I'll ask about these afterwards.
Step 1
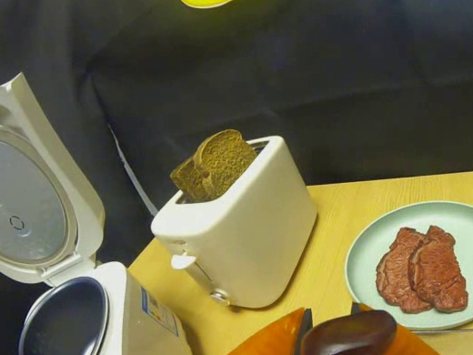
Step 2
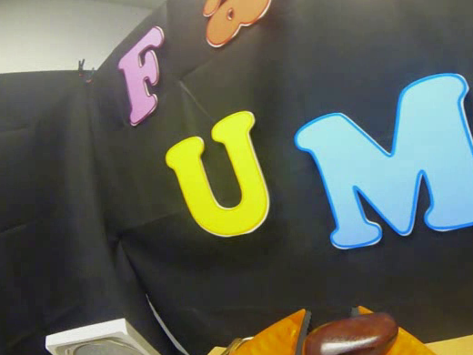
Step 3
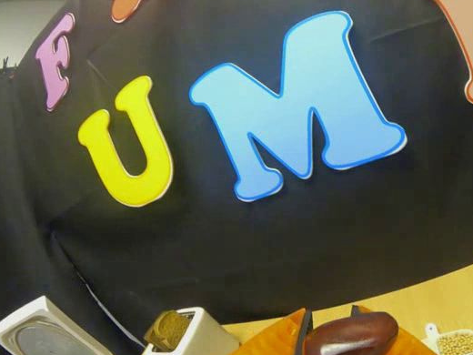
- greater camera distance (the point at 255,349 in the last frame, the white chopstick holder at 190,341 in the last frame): the white chopstick holder at 190,341 in the last frame
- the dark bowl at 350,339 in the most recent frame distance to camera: 7 cm
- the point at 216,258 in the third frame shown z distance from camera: 65 cm
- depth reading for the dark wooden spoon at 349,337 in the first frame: 8 cm
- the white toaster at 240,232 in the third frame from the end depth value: 30 cm
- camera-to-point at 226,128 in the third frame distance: 54 cm
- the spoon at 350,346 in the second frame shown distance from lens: 7 cm
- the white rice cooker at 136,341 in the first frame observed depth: 20 cm
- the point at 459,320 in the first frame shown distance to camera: 18 cm
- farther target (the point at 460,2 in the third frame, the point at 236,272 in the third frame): the point at 236,272 in the third frame
